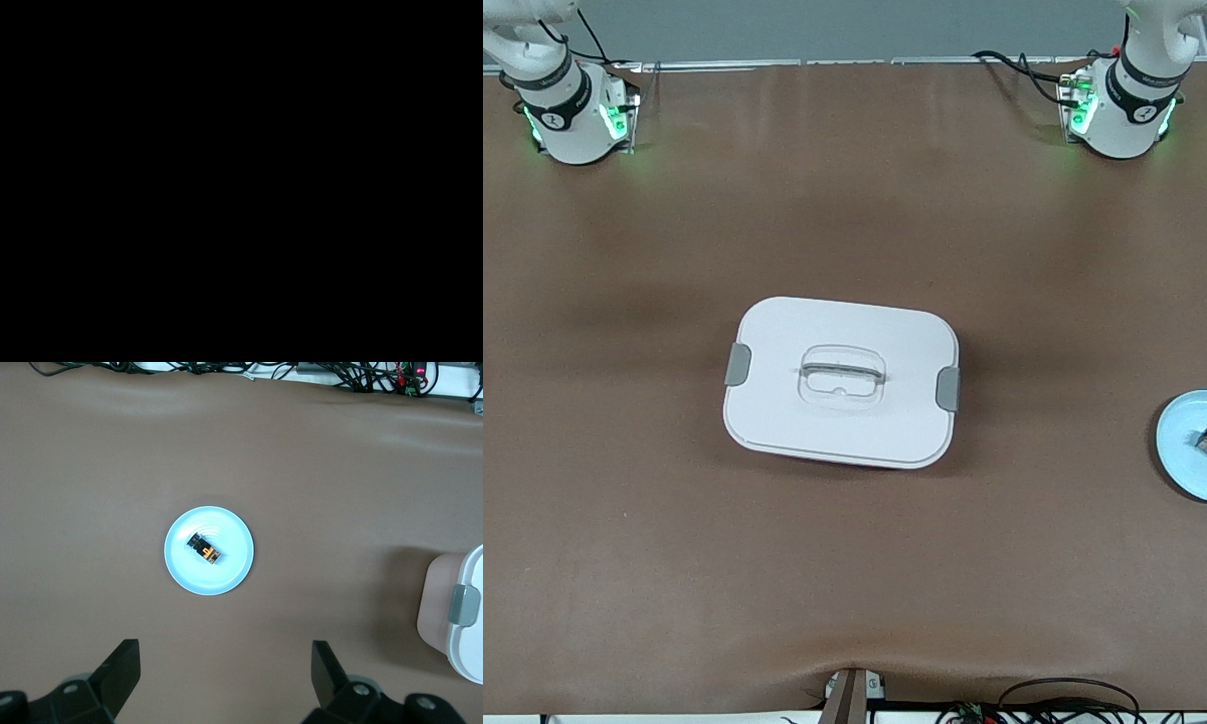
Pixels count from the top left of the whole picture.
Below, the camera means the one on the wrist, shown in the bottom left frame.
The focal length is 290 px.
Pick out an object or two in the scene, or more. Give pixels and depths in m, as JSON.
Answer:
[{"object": "switch", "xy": [205, 550], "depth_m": 0.589}]

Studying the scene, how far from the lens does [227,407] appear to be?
24.94 inches

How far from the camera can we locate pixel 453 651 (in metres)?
0.472

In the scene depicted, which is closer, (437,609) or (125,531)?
(437,609)

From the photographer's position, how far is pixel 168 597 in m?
0.626

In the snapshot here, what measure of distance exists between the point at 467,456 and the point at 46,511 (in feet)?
3.019

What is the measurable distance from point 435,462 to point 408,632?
1.216 feet

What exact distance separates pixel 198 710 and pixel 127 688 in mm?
560

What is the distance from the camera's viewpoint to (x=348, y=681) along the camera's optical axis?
0.380 feet

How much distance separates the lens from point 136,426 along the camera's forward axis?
635 millimetres

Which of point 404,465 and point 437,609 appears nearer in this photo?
point 437,609

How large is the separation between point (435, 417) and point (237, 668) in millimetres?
688

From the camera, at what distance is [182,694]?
0.620 meters

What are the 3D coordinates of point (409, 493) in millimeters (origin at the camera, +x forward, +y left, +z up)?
(624, -356, 115)

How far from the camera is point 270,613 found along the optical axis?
622 mm

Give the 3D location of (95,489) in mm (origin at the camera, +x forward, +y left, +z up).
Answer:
(632, 323, 125)

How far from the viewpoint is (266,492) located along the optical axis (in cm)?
62.8
